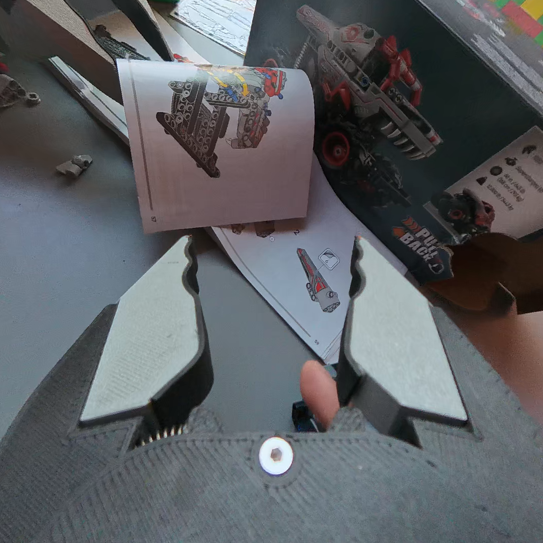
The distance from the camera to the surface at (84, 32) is 5.9 inches.
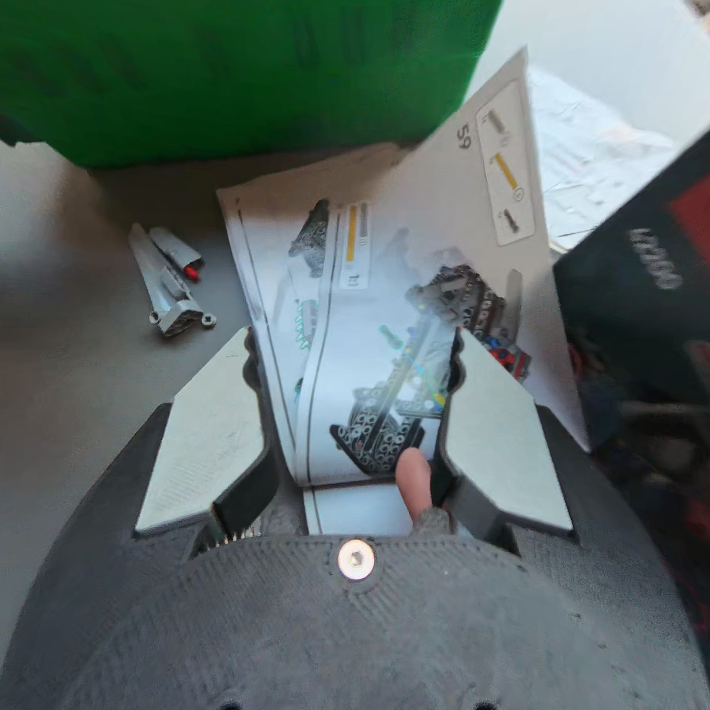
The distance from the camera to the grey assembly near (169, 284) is 7.2 inches.
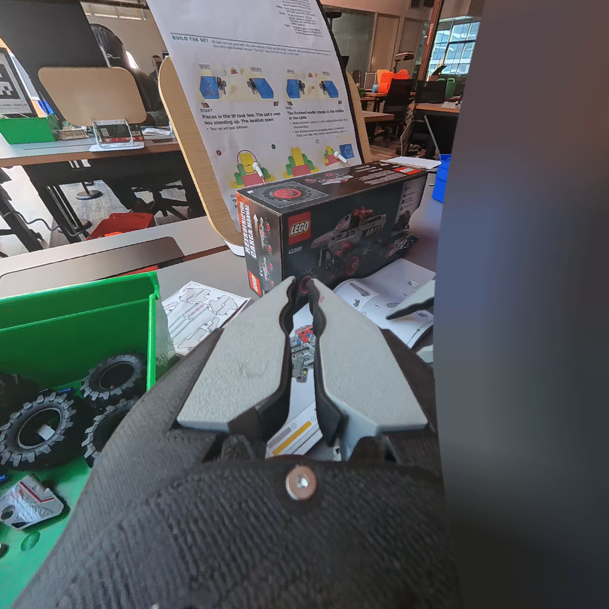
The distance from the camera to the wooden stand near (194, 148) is 12.5 inches.
